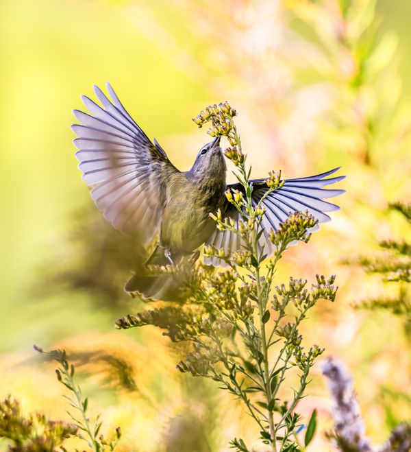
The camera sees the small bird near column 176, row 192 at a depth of 67 centimetres.
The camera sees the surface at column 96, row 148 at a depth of 58 centimetres.
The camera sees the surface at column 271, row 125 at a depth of 81 centimetres.
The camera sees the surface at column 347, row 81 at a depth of 75 centimetres.
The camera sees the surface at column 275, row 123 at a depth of 81 centimetres.
